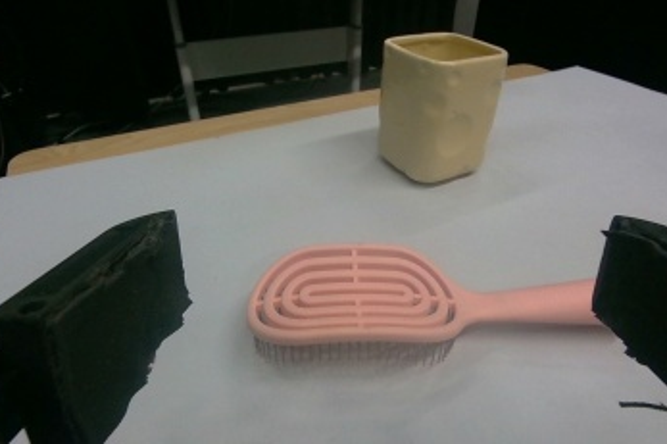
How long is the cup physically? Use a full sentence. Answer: The longest measurement of the cup is around 138 millimeters.
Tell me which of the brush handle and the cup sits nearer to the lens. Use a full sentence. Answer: When the brush handle and the cup are compared by distance to the camera, the closer is the brush handle.
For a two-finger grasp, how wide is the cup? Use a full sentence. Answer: The cup measures 97 millimeters across.
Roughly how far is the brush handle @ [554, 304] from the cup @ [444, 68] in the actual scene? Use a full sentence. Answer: The direct distance between the brush handle @ [554, 304] and the cup @ [444, 68] works out to 181 millimeters.
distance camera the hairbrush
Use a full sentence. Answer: Along the camera's viewing axis, the hairbrush is 220 millimeters out.
